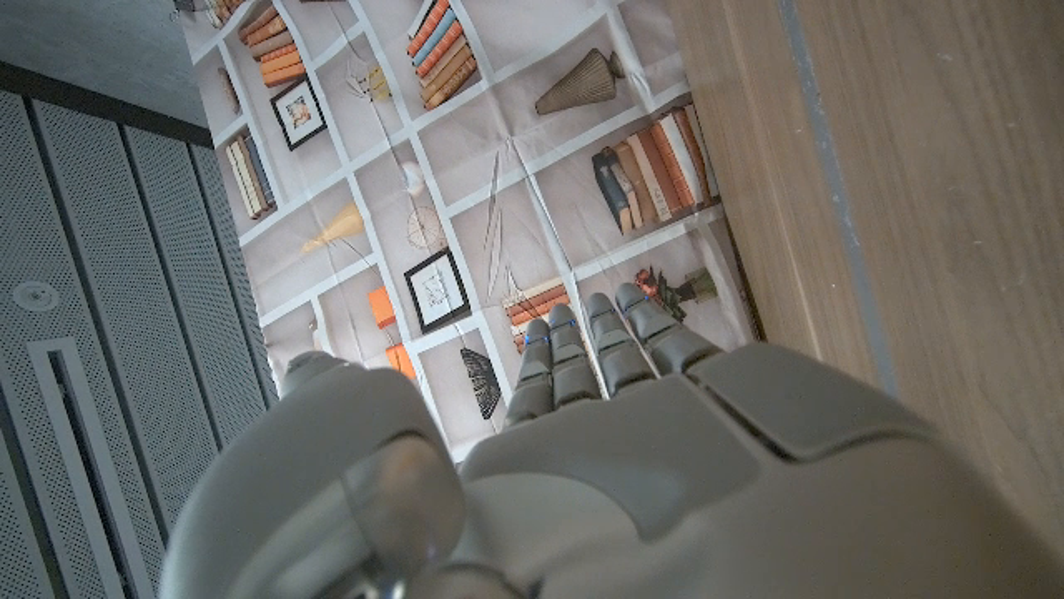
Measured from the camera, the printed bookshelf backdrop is 63cm away.
